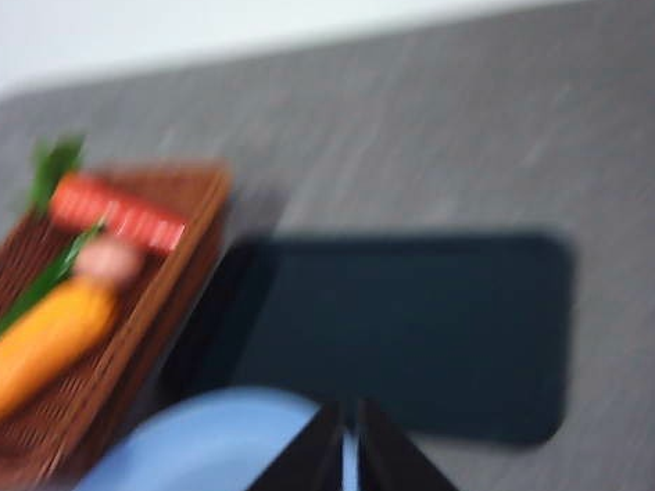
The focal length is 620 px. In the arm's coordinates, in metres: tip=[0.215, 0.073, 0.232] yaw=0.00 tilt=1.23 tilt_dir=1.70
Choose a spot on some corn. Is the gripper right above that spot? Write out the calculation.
Corn: at (32, 352)
Spot straight below the gripper: below the image
Gap right in the image ≈ -0.289 m
Gap up in the image ≈ 0.214 m
Image right, in the arm's axes = (cos(yaw), sin(yaw)) = (cos(0.00), sin(0.00)) = (1.000, 0.000)
Image up, in the arm's axes = (-sin(yaw), cos(yaw)) = (0.000, 1.000)
Move = gap right × image right + gap up × image up = -0.289 × (1.000, 0.000) + 0.214 × (0.000, 1.000) = (-0.289, 0.214) m
Goal = tip + move = (0.215, 0.073) + (-0.289, 0.214) = (-0.074, 0.287) m
Length of the move = √((-0.289)² + 0.214²) = 0.360 m
Lined up (within 0.02 m)? 0.360 ≥ 0.02, so no
